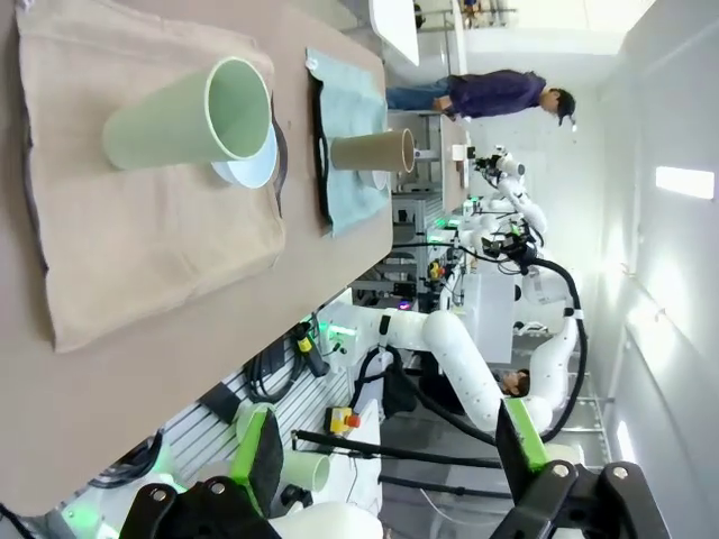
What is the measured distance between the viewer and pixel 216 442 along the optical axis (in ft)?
2.38

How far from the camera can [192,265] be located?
45.4 cm

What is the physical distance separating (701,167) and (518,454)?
3567mm

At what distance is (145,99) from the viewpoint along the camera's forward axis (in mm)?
300

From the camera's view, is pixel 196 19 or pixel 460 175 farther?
pixel 460 175

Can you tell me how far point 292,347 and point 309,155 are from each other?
0.49 metres

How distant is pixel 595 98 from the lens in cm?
396.6

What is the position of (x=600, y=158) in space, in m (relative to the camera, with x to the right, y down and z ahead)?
(2.885, -1.407, 4.173)

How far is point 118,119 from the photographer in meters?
0.32

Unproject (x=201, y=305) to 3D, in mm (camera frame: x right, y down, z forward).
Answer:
(-204, 38, 501)

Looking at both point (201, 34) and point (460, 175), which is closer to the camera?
point (201, 34)

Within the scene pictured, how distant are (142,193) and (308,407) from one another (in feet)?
2.75

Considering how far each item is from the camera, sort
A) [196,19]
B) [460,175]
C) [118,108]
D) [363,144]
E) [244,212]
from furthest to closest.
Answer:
[460,175] → [363,144] → [244,212] → [196,19] → [118,108]

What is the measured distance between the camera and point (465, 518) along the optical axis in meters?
2.82

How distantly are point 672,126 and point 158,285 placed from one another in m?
4.01

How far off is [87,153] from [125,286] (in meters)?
0.14

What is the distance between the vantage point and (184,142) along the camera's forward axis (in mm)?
278

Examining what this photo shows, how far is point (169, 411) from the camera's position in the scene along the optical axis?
44.2cm

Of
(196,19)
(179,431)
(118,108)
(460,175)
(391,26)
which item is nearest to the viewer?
(118,108)

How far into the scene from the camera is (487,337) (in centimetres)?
256.0

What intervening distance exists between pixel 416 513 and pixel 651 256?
319.6cm

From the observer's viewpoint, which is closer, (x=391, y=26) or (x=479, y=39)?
(x=391, y=26)

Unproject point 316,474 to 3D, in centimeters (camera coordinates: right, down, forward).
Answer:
(-9.7, 44.2, 83.6)
